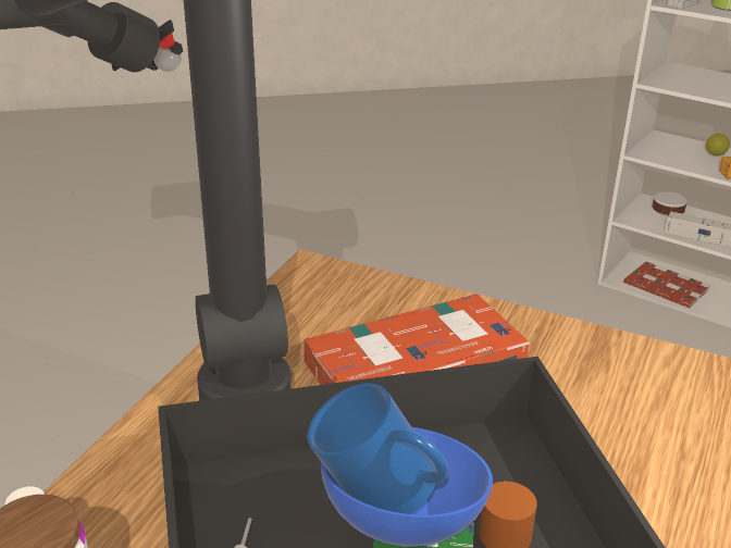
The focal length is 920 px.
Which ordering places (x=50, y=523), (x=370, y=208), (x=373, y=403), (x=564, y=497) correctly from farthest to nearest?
(x=370, y=208), (x=564, y=497), (x=373, y=403), (x=50, y=523)

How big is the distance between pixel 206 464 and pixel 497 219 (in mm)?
2092

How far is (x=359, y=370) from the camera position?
984 mm

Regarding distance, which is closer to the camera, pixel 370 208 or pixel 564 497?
pixel 564 497

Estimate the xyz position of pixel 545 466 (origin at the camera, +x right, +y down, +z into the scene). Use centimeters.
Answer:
(17.5, 18.8, 90.8)

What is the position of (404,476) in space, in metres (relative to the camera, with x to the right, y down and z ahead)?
(0.031, 0.164, 0.748)

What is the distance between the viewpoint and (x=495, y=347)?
1.024 meters

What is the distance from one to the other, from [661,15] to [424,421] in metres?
1.656

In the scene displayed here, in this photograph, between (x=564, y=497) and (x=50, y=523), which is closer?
(x=50, y=523)

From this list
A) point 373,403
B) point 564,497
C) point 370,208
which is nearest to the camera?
point 373,403

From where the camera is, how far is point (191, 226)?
280.8 centimetres

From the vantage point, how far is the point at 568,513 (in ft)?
2.808

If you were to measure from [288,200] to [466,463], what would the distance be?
221.2cm

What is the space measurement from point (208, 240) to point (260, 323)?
3.92 inches

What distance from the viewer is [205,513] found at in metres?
0.844

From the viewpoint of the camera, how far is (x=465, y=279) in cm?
257.2

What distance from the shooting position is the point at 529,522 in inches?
31.43

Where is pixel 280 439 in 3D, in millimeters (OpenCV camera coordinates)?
(-84, 164, 910)

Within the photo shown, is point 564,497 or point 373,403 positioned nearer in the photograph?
point 373,403

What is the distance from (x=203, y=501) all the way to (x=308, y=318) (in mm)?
322

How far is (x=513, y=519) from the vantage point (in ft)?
2.594

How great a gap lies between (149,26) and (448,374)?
0.645 metres

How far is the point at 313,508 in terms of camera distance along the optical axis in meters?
0.853
